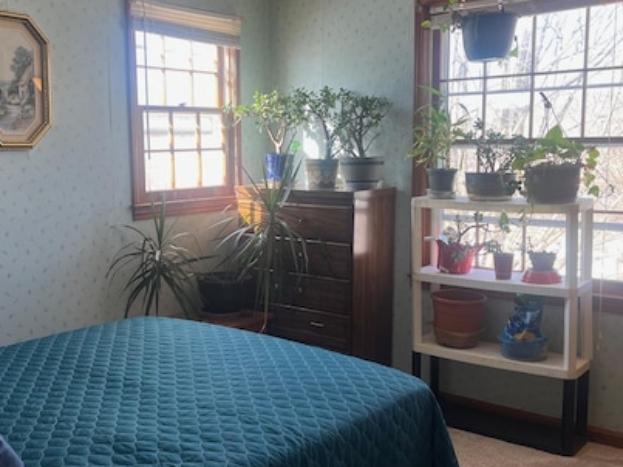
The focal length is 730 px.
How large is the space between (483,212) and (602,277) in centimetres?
63

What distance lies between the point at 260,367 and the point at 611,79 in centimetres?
224

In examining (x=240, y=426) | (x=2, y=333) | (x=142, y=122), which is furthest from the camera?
(x=142, y=122)

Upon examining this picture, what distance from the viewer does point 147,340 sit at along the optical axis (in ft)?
8.94

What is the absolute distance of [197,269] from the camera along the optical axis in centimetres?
423

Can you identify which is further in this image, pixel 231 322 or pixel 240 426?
pixel 231 322

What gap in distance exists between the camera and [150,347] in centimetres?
264

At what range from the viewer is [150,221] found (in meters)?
3.93

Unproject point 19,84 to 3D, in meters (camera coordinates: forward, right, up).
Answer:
(3.25, -1.35, 0.69)

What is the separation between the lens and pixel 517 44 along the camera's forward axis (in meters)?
3.77

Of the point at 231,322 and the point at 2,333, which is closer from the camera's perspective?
the point at 2,333

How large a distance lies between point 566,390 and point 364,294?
1.10 meters

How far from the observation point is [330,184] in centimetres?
412

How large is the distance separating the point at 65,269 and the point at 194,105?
1.25m

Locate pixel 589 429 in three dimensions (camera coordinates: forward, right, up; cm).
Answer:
(365, 134, -95)

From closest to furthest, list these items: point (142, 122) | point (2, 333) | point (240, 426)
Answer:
point (240, 426) < point (2, 333) < point (142, 122)

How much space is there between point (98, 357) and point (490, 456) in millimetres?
1895

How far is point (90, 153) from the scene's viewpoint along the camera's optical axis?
360cm

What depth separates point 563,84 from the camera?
367 cm

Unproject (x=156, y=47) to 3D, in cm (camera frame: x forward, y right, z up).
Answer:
(394, -85, 103)

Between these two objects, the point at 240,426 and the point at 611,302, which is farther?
the point at 611,302

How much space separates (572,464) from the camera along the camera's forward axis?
335 centimetres

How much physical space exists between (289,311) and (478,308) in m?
1.04
